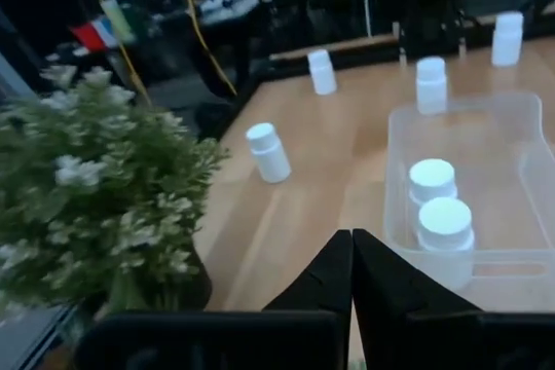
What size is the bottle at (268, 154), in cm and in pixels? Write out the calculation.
Real span ≈ 7.9 cm
Edges: (257, 125), (279, 181)
Apparent span = √((279 − 257)² + (181 − 125)²) = 60 px
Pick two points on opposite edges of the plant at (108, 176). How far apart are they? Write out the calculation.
Real span ≈ 14.0 cm
Edges: (108, 72), (108, 292)
Apparent span = 292 − 72 = 220 px
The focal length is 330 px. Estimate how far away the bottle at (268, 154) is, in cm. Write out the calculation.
Depth = focal length × real span / apparent span = 330 × 7.9 / 60 = 43.5 cm
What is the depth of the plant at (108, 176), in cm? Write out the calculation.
Depth = focal length × real span / apparent span = 330 × 14.0 / 220 = 21.0 cm
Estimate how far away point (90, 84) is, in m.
0.205
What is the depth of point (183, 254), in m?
0.215
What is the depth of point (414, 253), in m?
0.225
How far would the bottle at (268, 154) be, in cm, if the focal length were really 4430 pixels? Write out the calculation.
Depth = focal length × real span / apparent span = 4430 × 7.9 / 60 = 583.3 cm
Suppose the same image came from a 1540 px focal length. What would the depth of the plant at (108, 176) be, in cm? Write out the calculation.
Depth = focal length × real span / apparent span = 1540 × 14.0 / 220 = 98.0 cm
